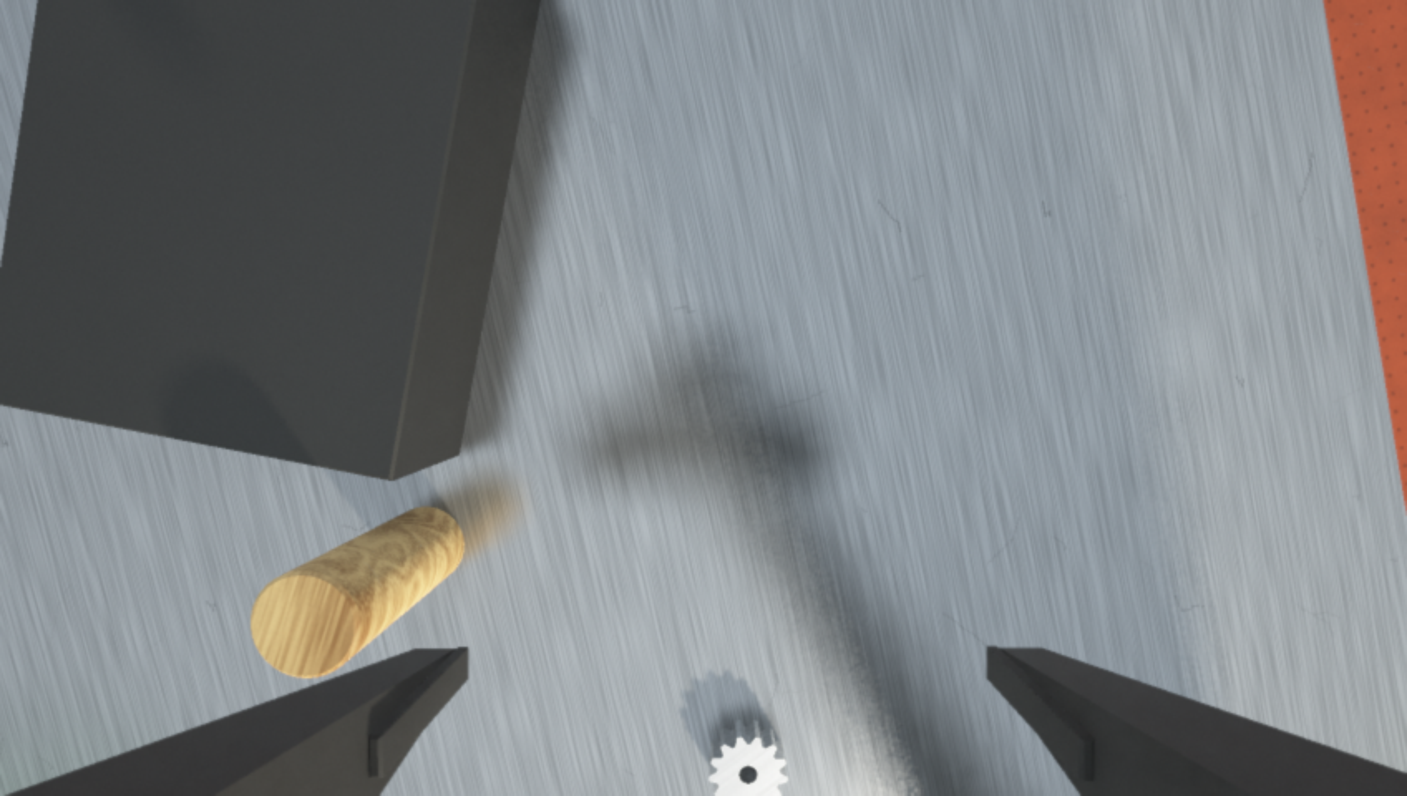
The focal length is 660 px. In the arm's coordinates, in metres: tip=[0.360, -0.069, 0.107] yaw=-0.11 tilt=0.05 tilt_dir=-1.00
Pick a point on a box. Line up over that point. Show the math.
Box: at (262, 221)
Where the gripper would land: (714, 529)
Error right in the picture: about -0.117 m
Error up in the picture: about 0.095 m
Picture right, in the arm's axes = (cos(yaw), sin(yaw)) = (cos(-0.11), sin(-0.11)) = (0.994, -0.110)
Picture up, in the arm's axes = (-sin(yaw), cos(yaw)) = (0.110, 0.994)
Move = error right * picture right + error up * picture up = -0.117 * (0.994, -0.110) + 0.095 * (0.110, 0.994) = (-0.106, 0.107) m
New position = tip + move = (0.360, -0.069) + (-0.106, 0.107) = (0.254, 0.038) m
Length of the move = sqrt((-0.106)^2 + 0.107^2) = 0.151 m
Lined up before moving (within 0.02 m)? 0.151 >= 0.02, so no
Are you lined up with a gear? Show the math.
Gear: at (747, 762)
Where the gripper would land: (714, 529)
Error right in the picture: about 0.009 m
Error up in the picture: about -0.076 m
Picture right, in the arm's axes = (cos(yaw), sin(yaw)) = (cos(-0.11), sin(-0.11)) = (0.994, -0.110)
Picture up, in the arm's axes = (-sin(yaw), cos(yaw)) = (0.110, 0.994)
Move = error right * picture right + error up * picture up = 0.009 * (0.994, -0.110) + (-0.076) * (0.110, 0.994) = (0.001, -0.077) m
New position = tip + move = (0.360, -0.069) + (0.001, -0.077) = (0.361, -0.146) m
Length of the move = sqrt(0.001^2 + (-0.077)^2) = 0.077 m
Lined up (within 0.02 m)? 0.077 >= 0.02, so no
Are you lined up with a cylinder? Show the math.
Cylinder: at (352, 592)
Where the gripper would land: (714, 529)
Error right in the picture: about -0.088 m
Error up in the picture: about 0.003 m
Picture right, in the arm's axes = (cos(yaw), sin(yaw)) = (cos(-0.11), sin(-0.11)) = (0.994, -0.110)
Picture up, in the arm's axes = (-sin(yaw), cos(yaw)) = (0.110, 0.994)
Move = error right * picture right + error up * picture up = -0.088 * (0.994, -0.110) + 0.003 * (0.110, 0.994) = (-0.087, 0.013) m
New position = tip + move = (0.360, -0.069) + (-0.087, 0.013) = (0.273, -0.056) m
Length of the move = sqrt((-0.087)^2 + 0.013^2) = 0.088 m
Lined up (within 0.02 m)? 0.088 >= 0.02, so no
